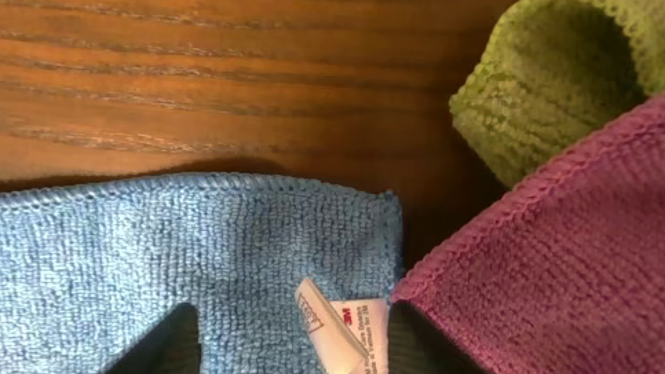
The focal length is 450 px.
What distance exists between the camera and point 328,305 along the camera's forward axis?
115 millimetres

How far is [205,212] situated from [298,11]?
0.180ft

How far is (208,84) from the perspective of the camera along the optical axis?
0.355ft

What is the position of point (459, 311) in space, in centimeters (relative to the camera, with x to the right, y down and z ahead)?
(2.8, 2.8, 10.3)

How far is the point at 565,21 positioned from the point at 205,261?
0.10 m

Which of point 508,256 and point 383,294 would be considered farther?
point 383,294

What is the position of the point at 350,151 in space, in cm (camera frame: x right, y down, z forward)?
(0.4, -0.9, 11.4)

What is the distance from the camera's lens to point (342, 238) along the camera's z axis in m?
0.12

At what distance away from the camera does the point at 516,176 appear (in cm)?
10.2

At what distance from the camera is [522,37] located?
98 mm

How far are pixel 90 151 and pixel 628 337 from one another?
0.12 metres

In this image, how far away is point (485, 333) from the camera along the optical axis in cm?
10.1

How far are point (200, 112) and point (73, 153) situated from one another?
0.04 m

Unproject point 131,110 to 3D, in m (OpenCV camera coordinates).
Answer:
(-0.051, -0.019, 0.108)

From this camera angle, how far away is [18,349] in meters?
0.12

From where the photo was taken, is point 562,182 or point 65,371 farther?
point 65,371

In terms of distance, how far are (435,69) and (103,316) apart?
10.9 cm

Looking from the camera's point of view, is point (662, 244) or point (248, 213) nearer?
point (662, 244)

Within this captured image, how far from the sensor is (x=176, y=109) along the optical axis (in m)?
0.11

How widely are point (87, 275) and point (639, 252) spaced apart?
12.5 centimetres

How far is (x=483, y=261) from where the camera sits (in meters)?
0.10
